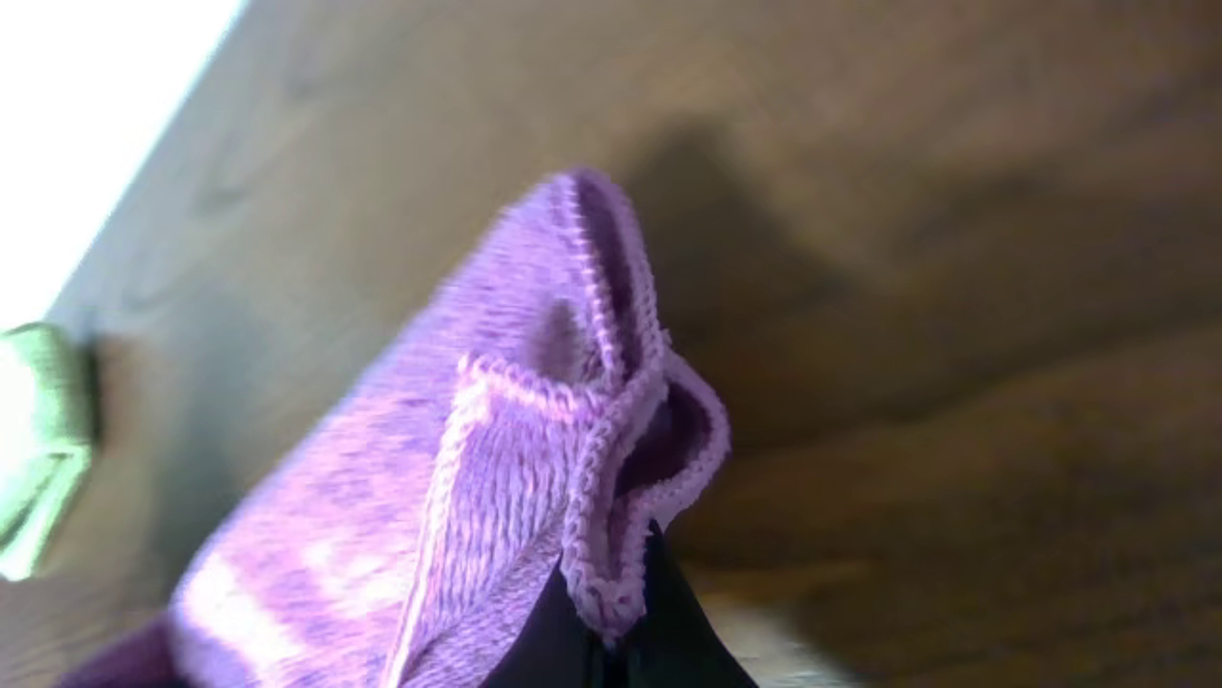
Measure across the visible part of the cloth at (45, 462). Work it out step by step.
Physical size ≈ 14.1 cm
Opposite edges: (45, 325), (45, 547)
Size in the image = 547 - 325 = 222 px
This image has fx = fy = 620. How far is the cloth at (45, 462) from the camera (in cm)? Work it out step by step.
Depth = focal length × physical size / size in the image = 620 × 14.1 / 222 = 39.4 cm
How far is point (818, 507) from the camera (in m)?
0.107
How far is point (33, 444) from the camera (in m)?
0.354
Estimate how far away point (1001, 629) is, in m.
0.089
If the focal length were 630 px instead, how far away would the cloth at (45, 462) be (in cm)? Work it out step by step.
Depth = focal length × physical size / size in the image = 630 × 14.1 / 222 = 40.0 cm
